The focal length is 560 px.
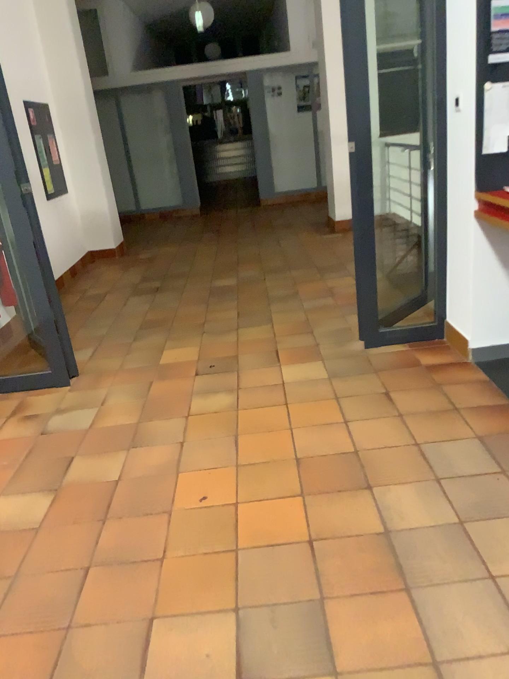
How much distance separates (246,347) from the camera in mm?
3631

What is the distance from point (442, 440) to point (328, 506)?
62 centimetres

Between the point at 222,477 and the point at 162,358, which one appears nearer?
the point at 222,477

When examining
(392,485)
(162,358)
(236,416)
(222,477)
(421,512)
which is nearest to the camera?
(421,512)

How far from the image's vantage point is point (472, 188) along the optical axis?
2.70m

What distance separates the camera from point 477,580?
164 cm

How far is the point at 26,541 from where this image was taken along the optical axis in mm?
2072

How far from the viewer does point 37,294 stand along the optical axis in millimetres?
3186

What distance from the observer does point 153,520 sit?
2.09m

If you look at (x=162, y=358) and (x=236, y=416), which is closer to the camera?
(x=236, y=416)

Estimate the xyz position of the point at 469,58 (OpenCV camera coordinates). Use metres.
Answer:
(0.98, -1.24, 2.53)

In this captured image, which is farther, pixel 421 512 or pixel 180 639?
pixel 421 512

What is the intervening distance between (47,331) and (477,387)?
2.40 metres

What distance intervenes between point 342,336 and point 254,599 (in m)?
2.15

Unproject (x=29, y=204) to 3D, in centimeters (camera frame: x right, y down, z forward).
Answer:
(-127, -72, 317)

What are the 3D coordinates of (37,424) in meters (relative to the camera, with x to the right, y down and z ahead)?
(-1.14, 0.49, 2.95)

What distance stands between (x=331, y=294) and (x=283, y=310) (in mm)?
478

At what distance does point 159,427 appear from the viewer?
2.77 m

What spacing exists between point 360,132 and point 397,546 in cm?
213

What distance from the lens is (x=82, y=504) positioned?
2240mm

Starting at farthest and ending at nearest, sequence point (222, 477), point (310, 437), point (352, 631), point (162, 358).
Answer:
point (162, 358)
point (310, 437)
point (222, 477)
point (352, 631)

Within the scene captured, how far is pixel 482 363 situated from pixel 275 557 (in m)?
1.62

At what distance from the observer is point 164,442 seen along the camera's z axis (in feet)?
8.59
